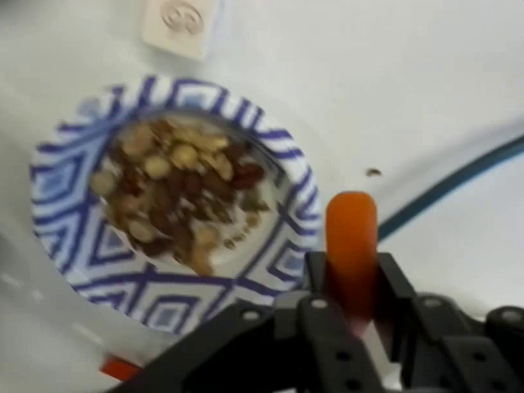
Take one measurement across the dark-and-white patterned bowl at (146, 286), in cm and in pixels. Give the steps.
Real span ≈ 14.7 cm
Edges: (44, 246), (303, 154)
Apparent span = √((303 − 44)² + (246 − 154)²) = 275 px
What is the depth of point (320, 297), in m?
0.129
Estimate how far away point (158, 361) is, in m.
0.102
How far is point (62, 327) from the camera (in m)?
0.340
